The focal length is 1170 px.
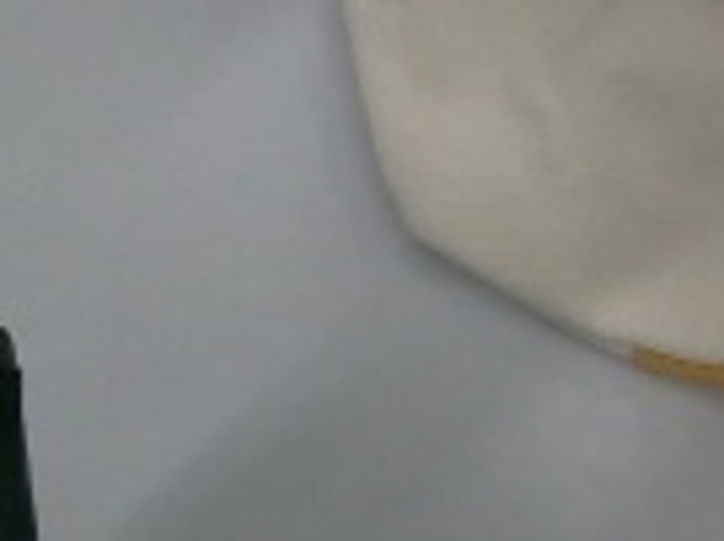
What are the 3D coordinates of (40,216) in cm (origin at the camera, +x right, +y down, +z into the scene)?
(-4.0, -0.7, 14.8)

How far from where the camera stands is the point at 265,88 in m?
0.152

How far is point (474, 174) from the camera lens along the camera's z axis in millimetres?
142

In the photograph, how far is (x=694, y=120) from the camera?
0.141m

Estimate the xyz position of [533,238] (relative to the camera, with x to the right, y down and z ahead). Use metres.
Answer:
(0.021, -0.004, 0.142)

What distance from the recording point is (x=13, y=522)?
3.55 inches

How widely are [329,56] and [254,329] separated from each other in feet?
0.122

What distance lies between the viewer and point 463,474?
0.467ft

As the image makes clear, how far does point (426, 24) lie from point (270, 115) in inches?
0.93

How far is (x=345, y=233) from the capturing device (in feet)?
0.487

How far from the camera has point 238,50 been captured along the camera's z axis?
15.3 cm

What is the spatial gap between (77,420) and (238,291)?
0.025 m

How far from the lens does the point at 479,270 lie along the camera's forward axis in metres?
0.143

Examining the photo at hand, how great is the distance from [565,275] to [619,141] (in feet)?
0.058

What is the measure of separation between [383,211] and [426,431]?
0.028 metres

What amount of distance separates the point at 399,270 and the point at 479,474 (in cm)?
2.7

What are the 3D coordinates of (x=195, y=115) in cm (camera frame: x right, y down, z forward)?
(-2.1, -2.0, 15.1)

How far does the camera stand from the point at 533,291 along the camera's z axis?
0.466 ft
